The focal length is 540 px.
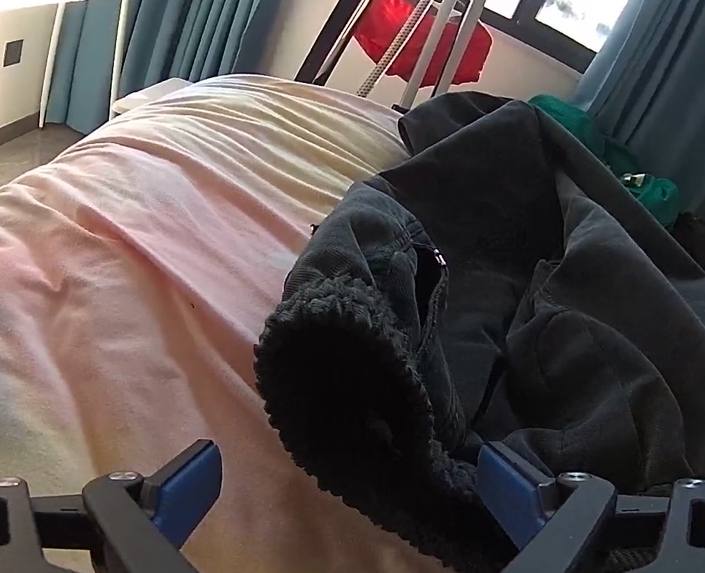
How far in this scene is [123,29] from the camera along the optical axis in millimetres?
1607

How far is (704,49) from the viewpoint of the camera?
1.457 m

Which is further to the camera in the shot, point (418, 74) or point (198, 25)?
point (198, 25)

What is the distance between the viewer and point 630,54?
152.0 cm

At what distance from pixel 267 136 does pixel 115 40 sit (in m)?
1.537

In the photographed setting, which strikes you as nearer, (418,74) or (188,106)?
(188,106)

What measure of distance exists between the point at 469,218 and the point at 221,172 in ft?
0.738

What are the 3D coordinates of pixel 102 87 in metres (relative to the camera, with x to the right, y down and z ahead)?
(-0.933, -0.760, 1.759)

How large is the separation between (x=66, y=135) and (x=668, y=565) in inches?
88.36

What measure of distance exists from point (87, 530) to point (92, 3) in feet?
6.827

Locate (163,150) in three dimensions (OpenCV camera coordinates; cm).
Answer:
(-16.9, -12.4, 45.2)

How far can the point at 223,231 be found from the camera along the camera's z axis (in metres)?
0.367

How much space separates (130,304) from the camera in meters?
0.273

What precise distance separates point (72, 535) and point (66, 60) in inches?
84.52

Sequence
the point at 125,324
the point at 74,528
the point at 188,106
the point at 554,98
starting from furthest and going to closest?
the point at 554,98
the point at 188,106
the point at 125,324
the point at 74,528

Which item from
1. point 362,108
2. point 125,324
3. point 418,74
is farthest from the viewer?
point 418,74

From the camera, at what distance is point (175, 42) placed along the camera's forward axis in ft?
5.646

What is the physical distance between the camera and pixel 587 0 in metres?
1.644

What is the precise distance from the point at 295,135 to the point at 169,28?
144.8 cm

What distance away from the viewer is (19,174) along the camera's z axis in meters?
1.544

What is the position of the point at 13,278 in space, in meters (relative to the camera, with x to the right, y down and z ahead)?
(-0.195, -0.008, 0.264)

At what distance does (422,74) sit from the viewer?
4.321 feet

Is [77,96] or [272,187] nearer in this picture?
[272,187]
